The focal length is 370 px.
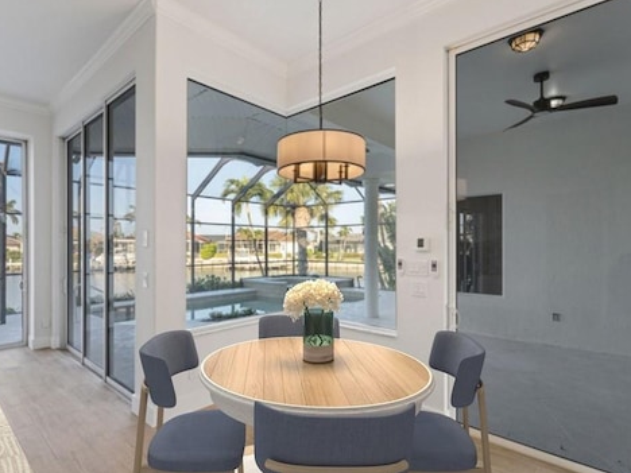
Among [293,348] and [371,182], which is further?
[371,182]

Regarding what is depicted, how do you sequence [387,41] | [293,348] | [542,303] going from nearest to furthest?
1. [293,348]
2. [542,303]
3. [387,41]

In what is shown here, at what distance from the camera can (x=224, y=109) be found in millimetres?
3463

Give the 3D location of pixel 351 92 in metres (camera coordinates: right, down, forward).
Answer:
(0.32, -1.36, 3.51)

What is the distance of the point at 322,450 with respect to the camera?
111cm

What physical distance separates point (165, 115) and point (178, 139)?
205 mm

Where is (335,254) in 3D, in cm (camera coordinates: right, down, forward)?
(20, 20, 414)

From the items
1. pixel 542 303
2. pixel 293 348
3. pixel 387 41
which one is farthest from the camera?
pixel 387 41

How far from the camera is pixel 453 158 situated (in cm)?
288

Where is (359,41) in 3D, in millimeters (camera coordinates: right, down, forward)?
(378, -1754, 3330)

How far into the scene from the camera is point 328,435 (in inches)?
43.4

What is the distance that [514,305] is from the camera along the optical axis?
9.06 feet

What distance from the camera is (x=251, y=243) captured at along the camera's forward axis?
406cm

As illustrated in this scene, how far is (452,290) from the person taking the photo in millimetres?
2845

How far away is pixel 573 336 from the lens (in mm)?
2533

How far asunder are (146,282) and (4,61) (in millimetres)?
2898

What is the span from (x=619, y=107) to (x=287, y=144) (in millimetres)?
2010

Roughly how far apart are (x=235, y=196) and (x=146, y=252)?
1.25 meters

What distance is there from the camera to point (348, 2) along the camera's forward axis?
113 inches

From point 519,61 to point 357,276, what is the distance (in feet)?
7.19

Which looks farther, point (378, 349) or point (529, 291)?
point (529, 291)

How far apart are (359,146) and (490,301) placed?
5.30 feet

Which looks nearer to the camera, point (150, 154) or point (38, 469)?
point (38, 469)
